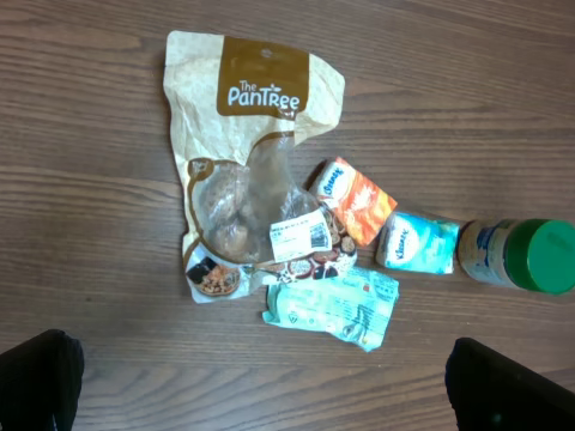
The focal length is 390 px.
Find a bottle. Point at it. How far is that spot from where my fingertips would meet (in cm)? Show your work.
Where the fingertips would meet: pixel (256, 354), depth ≈ 9.5 cm
Bottle: pixel (518, 253), depth ≈ 33.4 cm
Forward = object depth − fingertip depth = 33.4 − 9.5 = 23.9 cm
Right of the fingertips ≈ 22.5 cm
Down from the fingertips ≈ -0.2 cm
Distance = √(forward² + right² + down²) = √(23.9² + 22.5² + (-0.2)²) = 32.8 cm
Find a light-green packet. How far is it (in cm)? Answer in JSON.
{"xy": [339, 305], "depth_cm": 34.9}
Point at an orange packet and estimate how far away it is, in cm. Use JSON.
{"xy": [361, 205], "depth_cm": 35.1}
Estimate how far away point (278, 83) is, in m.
0.289
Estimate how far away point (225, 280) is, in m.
0.325
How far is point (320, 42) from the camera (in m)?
0.374
